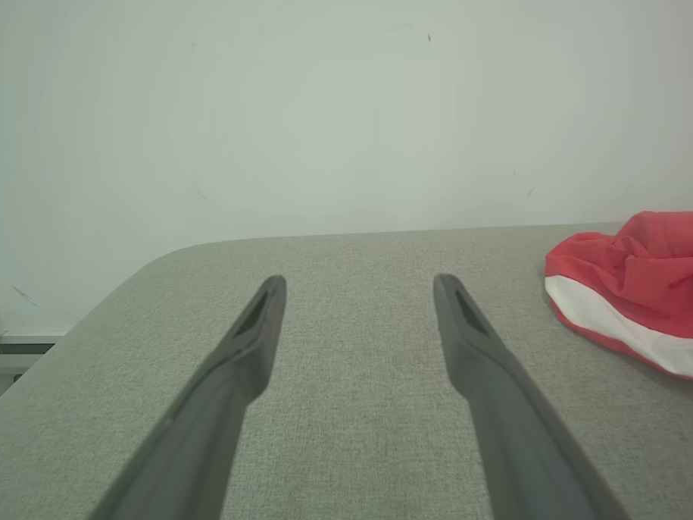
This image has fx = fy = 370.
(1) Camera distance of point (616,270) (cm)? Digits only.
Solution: 29.6
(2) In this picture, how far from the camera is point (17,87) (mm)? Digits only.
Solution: 615
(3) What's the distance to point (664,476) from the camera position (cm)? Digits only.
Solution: 18.9
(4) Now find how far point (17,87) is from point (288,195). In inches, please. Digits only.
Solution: 19.2
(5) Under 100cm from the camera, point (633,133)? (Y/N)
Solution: Y
